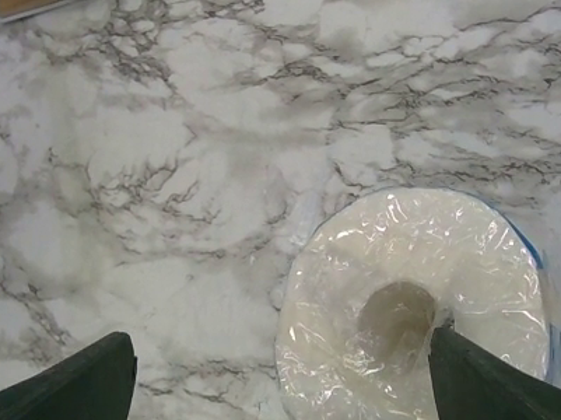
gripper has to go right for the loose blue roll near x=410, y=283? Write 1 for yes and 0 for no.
1

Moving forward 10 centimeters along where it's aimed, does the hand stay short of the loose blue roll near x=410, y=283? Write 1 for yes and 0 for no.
0

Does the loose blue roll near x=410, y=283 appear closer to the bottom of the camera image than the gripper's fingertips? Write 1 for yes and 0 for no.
0

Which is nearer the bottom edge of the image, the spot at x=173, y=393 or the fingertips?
the spot at x=173, y=393

